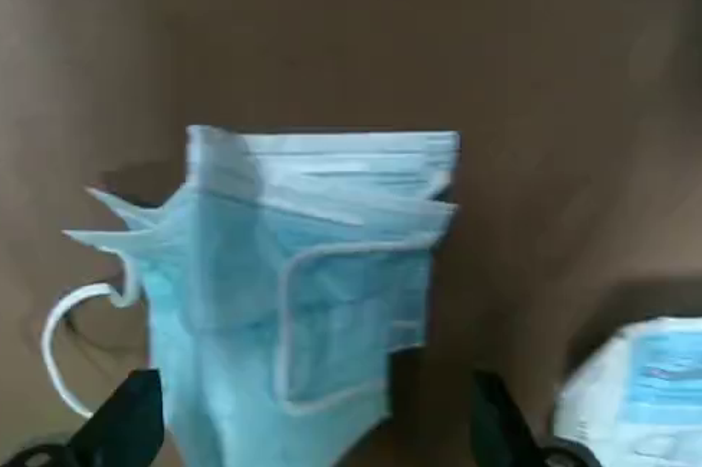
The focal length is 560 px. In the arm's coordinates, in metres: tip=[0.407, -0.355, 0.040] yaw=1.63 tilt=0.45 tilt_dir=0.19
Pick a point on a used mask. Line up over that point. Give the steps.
Used mask: pixel (297, 280)
Where the gripper would land: (318, 307)
Error right in the picture ≈ -0.006 m
Error up in the picture ≈ 0.010 m
Picture right, in the arm's axes = (cos(yaw), sin(yaw)) = (cos(1.63), sin(1.63)) = (-0.059, 0.998)
Picture up, in the arm's axes = (-sin(yaw), cos(yaw)) = (-0.998, -0.059)
Move = error right × picture right + error up × picture up = -0.006 × (-0.059, 0.998) + 0.010 × (-0.998, -0.059) = (-0.010, -0.007) m
Target = tip + move = (0.407, -0.355) + (-0.010, -0.007) = (0.397, -0.362) m
Length of the move = √((-0.010)² + (-0.007)²) = 0.012 m
Already lined up (within 0.02 m)? 0.012 < 0.02, so yes
